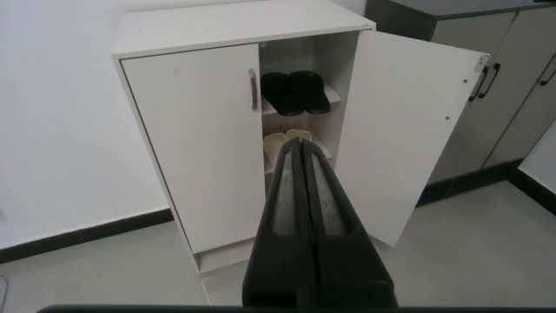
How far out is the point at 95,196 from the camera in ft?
2.685

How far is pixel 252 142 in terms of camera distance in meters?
0.564

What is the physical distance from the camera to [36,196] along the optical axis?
75.9cm

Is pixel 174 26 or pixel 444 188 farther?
pixel 444 188

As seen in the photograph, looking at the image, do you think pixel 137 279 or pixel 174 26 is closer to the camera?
pixel 174 26

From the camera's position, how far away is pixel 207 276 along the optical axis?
2.742 ft

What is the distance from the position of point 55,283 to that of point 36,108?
1.678 ft

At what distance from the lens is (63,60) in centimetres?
59.0

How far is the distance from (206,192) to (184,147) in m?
0.130

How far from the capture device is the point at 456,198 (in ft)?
3.422

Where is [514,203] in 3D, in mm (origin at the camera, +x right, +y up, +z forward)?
(856, -155, 1026)

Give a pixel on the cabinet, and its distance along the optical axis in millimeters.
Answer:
(234, 21), 495 millimeters

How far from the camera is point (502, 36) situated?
62.0cm

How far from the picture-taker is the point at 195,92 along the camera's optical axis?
45.8cm

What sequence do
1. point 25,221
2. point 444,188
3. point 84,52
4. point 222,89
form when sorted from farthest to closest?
point 444,188 → point 25,221 → point 84,52 → point 222,89

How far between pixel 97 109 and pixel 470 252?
1123mm

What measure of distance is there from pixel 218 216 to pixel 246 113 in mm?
276

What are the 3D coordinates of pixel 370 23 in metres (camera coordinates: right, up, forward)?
(0.161, 0.236, 0.491)
